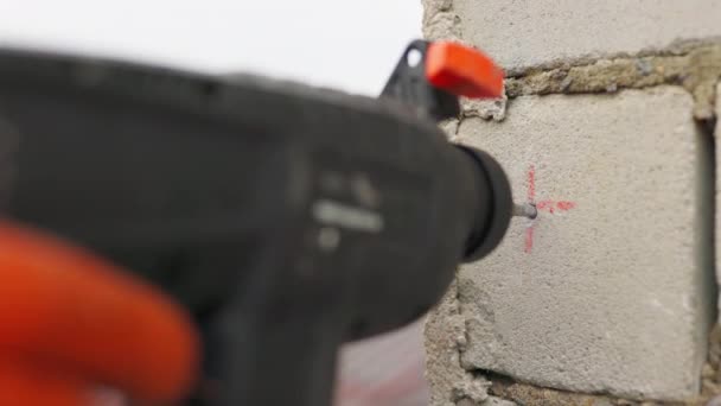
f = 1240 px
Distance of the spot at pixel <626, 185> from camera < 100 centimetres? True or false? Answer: True
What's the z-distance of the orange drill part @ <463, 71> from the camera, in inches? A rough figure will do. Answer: ~25 inches
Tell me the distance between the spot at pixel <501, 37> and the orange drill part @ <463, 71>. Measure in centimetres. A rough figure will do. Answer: ~15 centimetres
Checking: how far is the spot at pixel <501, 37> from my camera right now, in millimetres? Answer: ~774 millimetres
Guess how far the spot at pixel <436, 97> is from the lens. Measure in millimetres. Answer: ~646 millimetres
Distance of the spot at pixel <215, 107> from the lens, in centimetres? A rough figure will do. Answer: ~51 centimetres
